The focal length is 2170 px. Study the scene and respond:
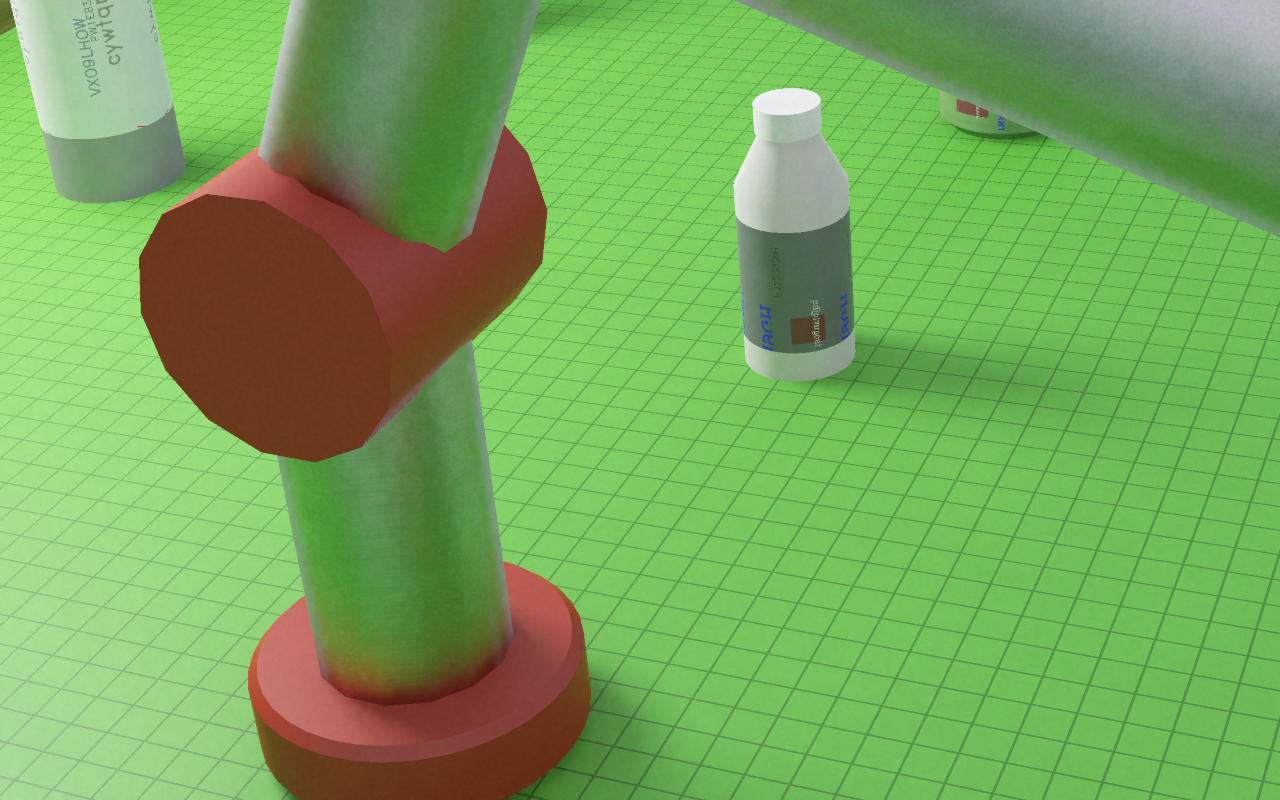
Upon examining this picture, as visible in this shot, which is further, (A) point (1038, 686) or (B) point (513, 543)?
(B) point (513, 543)

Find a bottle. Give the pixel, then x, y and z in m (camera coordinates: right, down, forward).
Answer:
(794, 243), at (0.069, -0.070, 0.966)

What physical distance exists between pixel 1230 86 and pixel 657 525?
456 mm

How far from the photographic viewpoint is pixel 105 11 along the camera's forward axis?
3.908 ft

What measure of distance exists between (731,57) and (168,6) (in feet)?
1.41

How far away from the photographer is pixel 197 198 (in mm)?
659

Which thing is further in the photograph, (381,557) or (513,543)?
(513,543)

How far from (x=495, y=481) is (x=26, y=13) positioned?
44.2 cm

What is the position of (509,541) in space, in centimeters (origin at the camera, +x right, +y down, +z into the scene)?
(-5.5, 5.9, 90.8)

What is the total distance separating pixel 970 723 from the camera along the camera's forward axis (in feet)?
2.56

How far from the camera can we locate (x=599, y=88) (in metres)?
1.33

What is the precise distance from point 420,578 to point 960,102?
58.2 centimetres

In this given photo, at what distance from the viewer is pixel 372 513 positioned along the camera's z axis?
72.1 cm

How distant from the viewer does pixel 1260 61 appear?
1.585 feet

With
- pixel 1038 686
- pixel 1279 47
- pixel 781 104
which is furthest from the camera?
pixel 781 104

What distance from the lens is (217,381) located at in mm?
695

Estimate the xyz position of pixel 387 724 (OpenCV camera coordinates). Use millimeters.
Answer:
(-88, 113, 753)

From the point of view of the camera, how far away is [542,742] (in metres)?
0.77
